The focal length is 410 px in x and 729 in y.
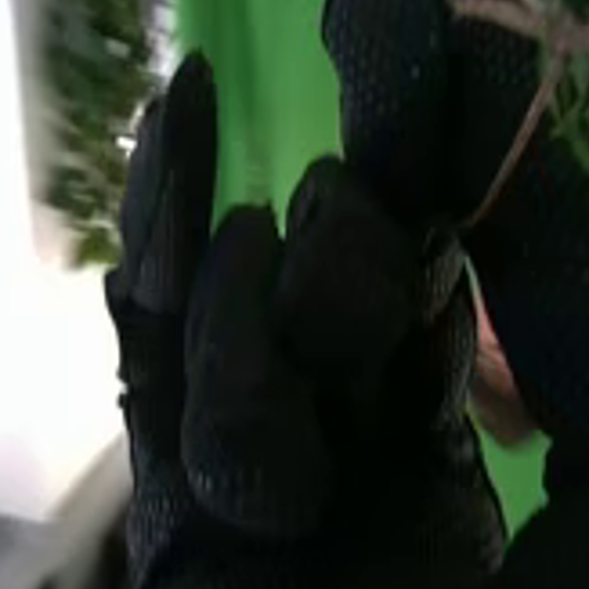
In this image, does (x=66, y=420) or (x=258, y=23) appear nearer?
(x=258, y=23)

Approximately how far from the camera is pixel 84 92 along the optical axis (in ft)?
8.871

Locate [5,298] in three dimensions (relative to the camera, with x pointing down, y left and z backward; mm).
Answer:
(11, 1893, -2703)

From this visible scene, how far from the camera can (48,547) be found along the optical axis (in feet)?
9.828

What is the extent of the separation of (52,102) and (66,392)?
1188 millimetres

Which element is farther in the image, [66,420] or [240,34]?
[66,420]

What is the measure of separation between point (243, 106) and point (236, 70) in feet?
0.242

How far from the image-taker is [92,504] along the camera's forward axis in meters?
3.316

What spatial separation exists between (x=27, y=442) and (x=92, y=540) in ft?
2.105

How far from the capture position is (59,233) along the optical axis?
9.183ft

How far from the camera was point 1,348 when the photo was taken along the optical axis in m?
2.749

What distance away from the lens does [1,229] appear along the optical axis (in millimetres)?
2636

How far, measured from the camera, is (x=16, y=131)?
2.530m

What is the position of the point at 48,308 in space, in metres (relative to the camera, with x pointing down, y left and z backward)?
(0.054, 1.729, -2.906)

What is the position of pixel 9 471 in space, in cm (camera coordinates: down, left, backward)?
(68.1, 195.9, -287.0)

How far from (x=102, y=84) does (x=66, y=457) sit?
154.9 cm

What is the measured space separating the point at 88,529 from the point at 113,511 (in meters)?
0.208

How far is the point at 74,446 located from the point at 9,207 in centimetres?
109.7

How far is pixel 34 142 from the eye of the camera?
2.666 m

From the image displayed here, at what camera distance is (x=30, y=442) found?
2830 mm
